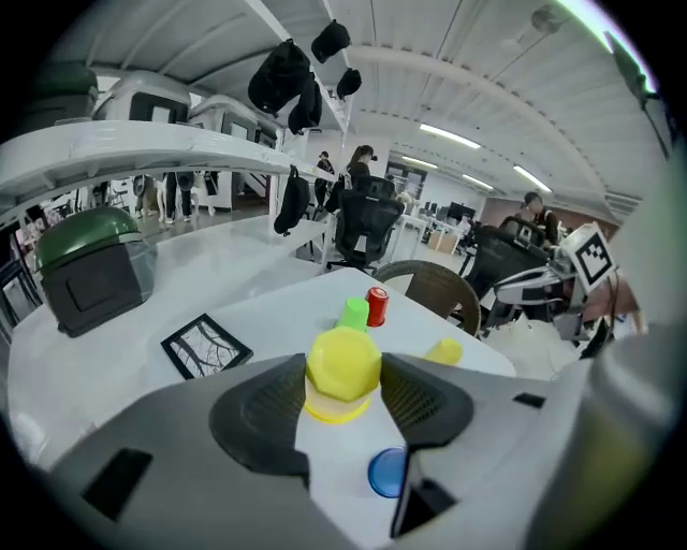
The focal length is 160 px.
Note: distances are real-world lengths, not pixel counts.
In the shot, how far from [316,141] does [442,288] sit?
525.5cm

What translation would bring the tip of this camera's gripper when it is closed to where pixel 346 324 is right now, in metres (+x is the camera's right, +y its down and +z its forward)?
(-0.001, 0.045, 0.198)

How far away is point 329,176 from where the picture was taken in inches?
42.31

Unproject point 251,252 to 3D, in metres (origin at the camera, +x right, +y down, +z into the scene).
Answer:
(-0.383, -0.092, 0.629)

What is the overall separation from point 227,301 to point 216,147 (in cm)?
40.7

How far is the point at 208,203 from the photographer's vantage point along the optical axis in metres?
2.598

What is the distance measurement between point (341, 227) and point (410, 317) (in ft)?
4.011

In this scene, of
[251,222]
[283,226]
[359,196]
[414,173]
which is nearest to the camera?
[283,226]

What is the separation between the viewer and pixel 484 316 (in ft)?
3.083

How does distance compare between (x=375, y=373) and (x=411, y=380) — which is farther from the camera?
(x=375, y=373)

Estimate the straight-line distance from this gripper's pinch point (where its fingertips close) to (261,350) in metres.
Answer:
0.233

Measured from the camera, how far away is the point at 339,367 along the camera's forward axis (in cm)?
10.2

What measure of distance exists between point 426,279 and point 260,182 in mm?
4565

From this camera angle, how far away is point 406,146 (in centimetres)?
413.3

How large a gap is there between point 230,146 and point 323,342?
1.555 ft

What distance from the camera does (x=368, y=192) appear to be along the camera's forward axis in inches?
44.18

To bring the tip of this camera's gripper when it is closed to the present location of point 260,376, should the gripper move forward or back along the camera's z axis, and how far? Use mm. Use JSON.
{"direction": "back", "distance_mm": 37}

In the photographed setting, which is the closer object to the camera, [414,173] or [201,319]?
[201,319]

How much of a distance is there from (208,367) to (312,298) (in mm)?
278

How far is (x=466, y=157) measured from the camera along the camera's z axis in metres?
3.402

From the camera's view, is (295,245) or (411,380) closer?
(411,380)

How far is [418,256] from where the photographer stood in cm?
323.9

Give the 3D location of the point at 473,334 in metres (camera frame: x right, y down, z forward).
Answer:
(0.511, 0.234, 0.509)

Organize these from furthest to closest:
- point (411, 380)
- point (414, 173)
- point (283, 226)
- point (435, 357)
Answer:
point (414, 173) → point (283, 226) → point (435, 357) → point (411, 380)

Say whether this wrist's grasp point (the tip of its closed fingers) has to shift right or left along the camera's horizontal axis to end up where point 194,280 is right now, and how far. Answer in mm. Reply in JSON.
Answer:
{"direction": "left", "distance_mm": 449}

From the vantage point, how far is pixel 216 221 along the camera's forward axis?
91.01 inches

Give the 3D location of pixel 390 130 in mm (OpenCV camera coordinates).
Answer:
(1262, -3832, 3368)
